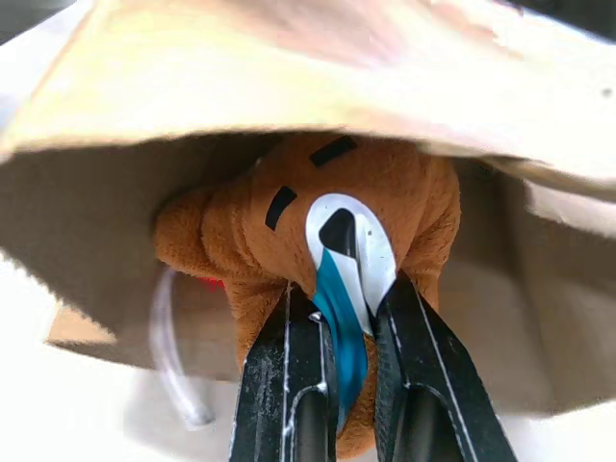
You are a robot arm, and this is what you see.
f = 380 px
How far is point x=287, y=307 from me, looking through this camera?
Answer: Somewhere near 7.2 cm.
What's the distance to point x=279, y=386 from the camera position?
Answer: 6.2 cm from the camera.
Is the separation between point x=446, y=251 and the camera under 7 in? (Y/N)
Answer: Y
